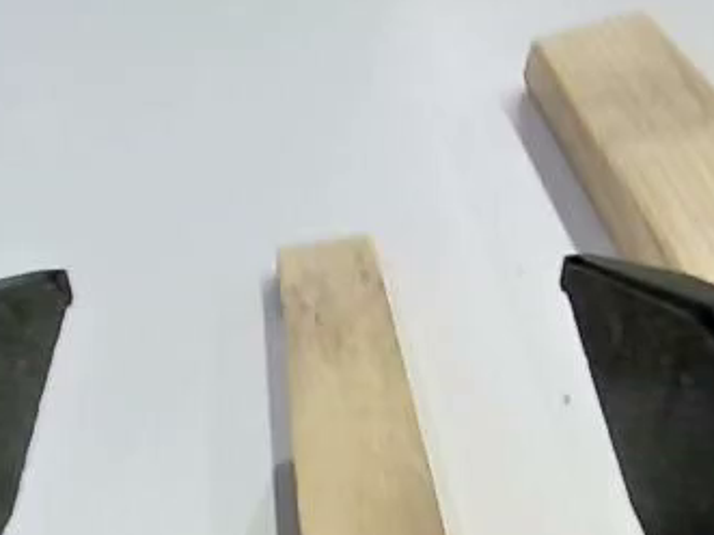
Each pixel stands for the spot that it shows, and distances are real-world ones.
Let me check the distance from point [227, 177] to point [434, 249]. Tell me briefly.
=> About 6.9 centimetres apart.
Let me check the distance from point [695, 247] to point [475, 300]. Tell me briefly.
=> About 5.0 centimetres apart.
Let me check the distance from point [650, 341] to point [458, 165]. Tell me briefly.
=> About 13.2 centimetres apart.
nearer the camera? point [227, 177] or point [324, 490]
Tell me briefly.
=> I'd say point [324, 490].
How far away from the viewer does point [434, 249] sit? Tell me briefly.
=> 18.4 centimetres from the camera.
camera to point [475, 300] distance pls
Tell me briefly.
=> Point [475, 300] sits about 17.2 centimetres away.
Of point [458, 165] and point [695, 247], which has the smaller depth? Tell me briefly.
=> Going with point [695, 247].
